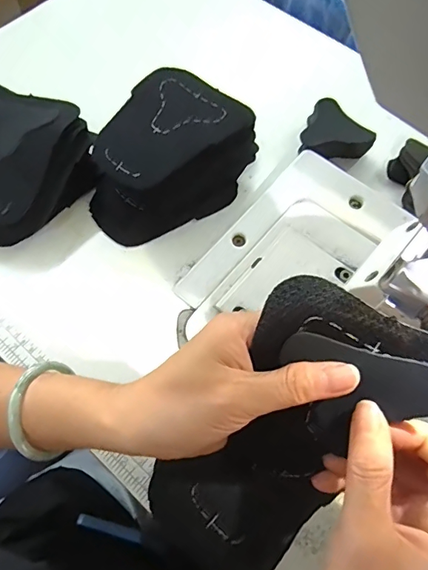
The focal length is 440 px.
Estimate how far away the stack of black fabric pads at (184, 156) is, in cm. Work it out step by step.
Edge pixels: (159, 68), (158, 238)
Real span ≈ 16.2 cm
Apparent span = √((159 - 158)² + (238 - 68)²) = 170 px
Distance = focal length × real span / apparent span = 440 × 16.2 / 170 = 41.9 cm
